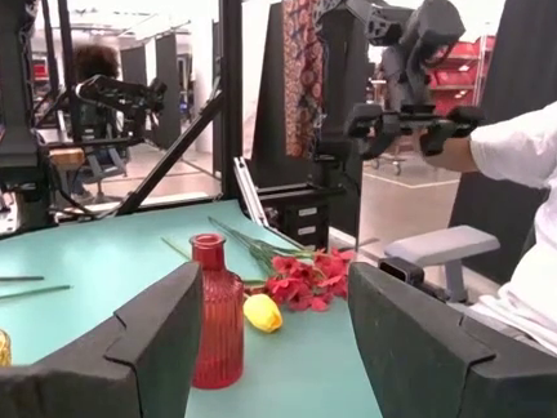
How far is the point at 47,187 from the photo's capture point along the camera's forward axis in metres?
0.664

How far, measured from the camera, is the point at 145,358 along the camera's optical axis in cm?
5.9

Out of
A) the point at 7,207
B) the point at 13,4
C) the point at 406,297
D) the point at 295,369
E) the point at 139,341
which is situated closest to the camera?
the point at 139,341

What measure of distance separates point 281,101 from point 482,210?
178.3 centimetres

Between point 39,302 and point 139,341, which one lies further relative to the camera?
point 39,302

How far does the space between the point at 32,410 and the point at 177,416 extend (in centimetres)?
5.0

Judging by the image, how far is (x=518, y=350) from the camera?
0.066m

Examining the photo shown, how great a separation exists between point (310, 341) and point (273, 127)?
10.696 ft

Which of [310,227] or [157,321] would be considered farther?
[310,227]

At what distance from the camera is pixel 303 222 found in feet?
3.056

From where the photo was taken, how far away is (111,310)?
1.510ft

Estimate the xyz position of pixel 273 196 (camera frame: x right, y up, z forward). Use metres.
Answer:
(-0.012, 0.026, 0.880)

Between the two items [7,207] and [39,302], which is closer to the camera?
[39,302]

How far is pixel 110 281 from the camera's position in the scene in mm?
522

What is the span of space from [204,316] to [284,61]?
341.8 centimetres

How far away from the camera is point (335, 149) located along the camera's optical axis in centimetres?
97.5

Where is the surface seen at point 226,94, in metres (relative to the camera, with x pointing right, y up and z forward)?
(-0.099, 0.213, 0.775)

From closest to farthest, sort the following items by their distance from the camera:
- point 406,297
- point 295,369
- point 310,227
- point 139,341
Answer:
point 139,341, point 406,297, point 295,369, point 310,227

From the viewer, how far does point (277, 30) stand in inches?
136.82

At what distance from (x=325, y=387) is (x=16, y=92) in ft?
1.964

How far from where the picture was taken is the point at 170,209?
2.659 feet

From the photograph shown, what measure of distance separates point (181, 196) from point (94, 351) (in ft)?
2.672

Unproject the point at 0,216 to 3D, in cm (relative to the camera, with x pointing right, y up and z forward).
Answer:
(-51.0, -1.3, 72.1)
